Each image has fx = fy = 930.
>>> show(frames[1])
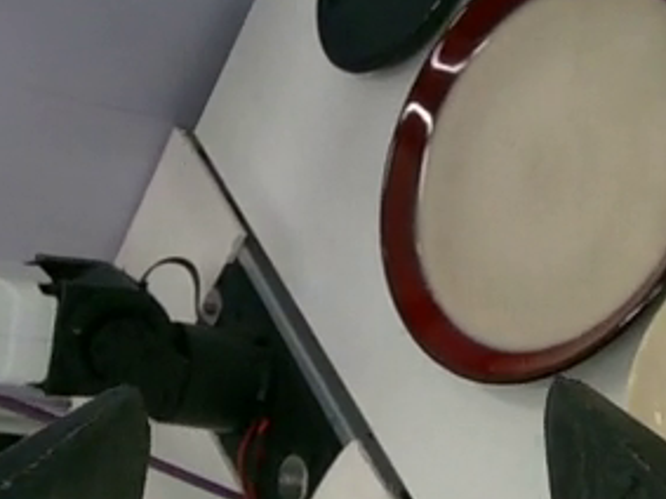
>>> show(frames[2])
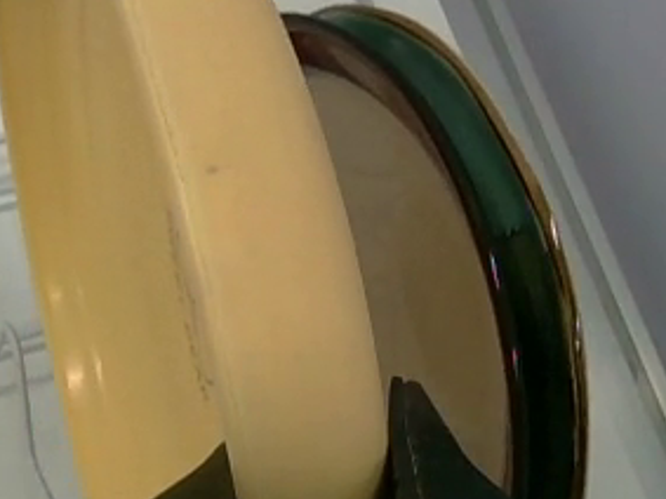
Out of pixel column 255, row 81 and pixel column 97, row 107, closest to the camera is pixel column 255, row 81.
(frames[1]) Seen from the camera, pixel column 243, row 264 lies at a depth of 0.64 meters.
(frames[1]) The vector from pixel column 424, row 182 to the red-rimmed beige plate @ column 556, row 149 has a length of 0.09 meters.
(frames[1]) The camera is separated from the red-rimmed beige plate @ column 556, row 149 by 0.42 meters.
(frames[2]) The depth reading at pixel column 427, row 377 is 0.24 meters.
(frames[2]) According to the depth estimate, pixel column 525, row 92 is 0.50 meters from the camera.
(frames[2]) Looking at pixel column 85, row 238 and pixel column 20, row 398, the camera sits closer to pixel column 85, row 238.
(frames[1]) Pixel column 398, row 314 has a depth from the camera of 0.45 meters.
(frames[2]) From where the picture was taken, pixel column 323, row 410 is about 0.09 meters away.
